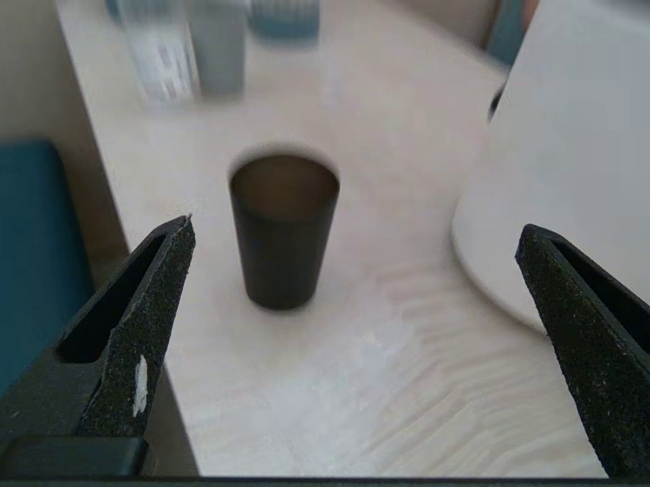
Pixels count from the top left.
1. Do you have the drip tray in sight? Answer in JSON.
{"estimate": false}
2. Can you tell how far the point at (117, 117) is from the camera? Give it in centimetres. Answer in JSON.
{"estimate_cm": 54.7}
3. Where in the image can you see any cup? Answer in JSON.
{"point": [283, 230]}
